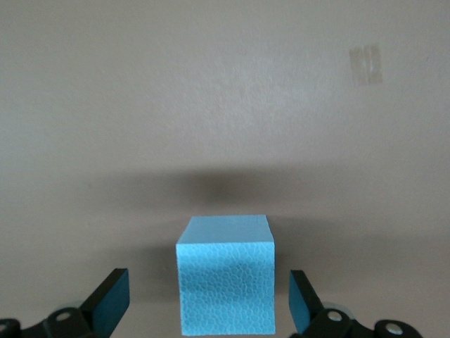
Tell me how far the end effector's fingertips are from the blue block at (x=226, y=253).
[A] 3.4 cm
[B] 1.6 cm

B

